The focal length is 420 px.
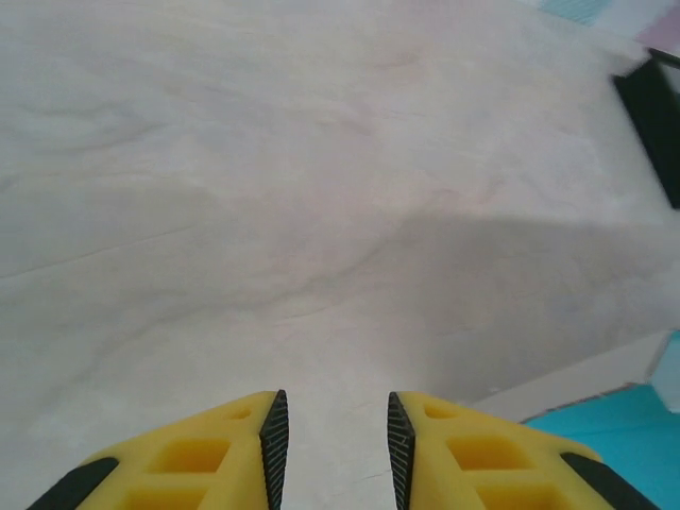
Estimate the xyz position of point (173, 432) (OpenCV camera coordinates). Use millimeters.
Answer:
(-27, 30, 70)

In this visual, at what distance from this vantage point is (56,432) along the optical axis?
6.75 inches

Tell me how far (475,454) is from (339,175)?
8.99 inches

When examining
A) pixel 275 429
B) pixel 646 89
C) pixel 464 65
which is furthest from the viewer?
pixel 646 89

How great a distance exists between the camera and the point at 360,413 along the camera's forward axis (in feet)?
0.725

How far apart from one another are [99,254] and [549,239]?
0.316 meters

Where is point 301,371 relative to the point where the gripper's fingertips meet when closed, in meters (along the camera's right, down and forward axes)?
(-0.018, 0.025, 0.126)

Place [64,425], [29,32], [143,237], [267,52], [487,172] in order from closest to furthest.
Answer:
[64,425] < [143,237] < [29,32] < [267,52] < [487,172]

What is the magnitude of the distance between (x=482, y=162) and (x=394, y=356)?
0.188 m

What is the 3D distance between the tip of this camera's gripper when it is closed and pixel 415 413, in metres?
0.023

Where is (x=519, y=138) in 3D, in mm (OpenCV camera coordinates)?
(166, -105, 371)

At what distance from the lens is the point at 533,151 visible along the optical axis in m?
0.372

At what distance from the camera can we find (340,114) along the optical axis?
0.996ft

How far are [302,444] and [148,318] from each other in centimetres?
9.7

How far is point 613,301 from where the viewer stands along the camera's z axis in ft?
1.085

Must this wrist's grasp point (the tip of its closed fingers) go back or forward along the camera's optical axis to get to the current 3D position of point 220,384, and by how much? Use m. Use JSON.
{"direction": "forward", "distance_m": 0.109}

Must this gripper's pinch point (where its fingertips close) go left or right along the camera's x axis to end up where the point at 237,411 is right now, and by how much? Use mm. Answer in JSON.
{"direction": "left", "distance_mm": 19}

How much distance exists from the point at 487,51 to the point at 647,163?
0.692 ft

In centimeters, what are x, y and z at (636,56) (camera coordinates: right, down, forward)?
(39.5, -26.0, 53.8)

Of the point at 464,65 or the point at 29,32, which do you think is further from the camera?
the point at 464,65

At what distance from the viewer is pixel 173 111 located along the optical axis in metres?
0.253

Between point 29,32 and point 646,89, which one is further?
point 646,89

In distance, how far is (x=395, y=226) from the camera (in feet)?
0.919

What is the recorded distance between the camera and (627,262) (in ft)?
1.171

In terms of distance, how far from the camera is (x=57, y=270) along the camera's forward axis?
0.641ft

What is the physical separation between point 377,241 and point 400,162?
72mm

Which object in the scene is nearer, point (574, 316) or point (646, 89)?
point (574, 316)
